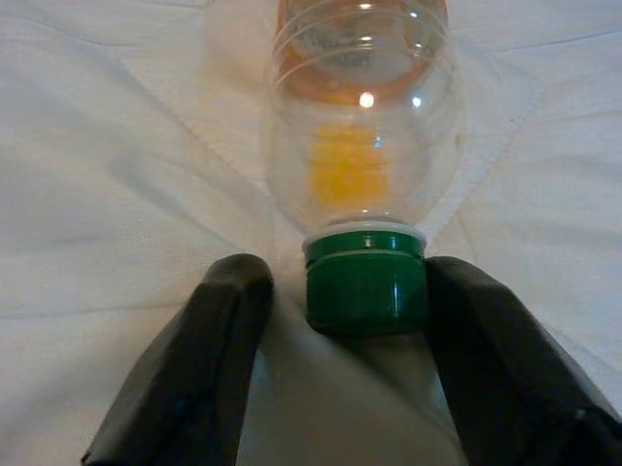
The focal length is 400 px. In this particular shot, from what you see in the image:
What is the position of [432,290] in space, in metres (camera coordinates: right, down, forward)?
(0.028, 0.013, 0.094)

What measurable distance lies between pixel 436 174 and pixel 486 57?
0.058 meters

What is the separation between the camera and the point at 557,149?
0.129 meters

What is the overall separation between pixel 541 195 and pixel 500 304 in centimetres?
6.4

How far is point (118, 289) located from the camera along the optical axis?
9.6 cm

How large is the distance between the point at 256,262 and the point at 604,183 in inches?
4.40

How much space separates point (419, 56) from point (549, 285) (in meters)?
0.080

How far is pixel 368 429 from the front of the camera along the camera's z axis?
8.7cm

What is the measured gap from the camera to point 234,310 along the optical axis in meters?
0.077

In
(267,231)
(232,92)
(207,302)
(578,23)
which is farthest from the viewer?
(578,23)

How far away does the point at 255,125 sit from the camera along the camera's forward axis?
0.404 ft

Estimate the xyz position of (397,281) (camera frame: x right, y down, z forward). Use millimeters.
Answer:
(17, 10, 84)

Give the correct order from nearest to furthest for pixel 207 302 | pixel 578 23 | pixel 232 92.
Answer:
pixel 207 302 → pixel 232 92 → pixel 578 23

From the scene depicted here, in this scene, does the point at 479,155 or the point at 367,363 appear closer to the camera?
the point at 367,363

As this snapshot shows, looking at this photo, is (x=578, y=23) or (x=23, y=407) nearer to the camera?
(x=23, y=407)

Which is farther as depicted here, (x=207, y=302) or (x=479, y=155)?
(x=479, y=155)

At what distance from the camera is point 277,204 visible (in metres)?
0.113

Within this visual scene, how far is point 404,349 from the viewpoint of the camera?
94 millimetres

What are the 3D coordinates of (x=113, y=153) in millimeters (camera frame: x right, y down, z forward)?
(-59, -24, 114)

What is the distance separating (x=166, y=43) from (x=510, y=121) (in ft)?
0.399

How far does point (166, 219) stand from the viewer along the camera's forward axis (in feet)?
0.347

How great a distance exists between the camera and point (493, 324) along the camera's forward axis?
0.222ft

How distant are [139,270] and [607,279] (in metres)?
0.125
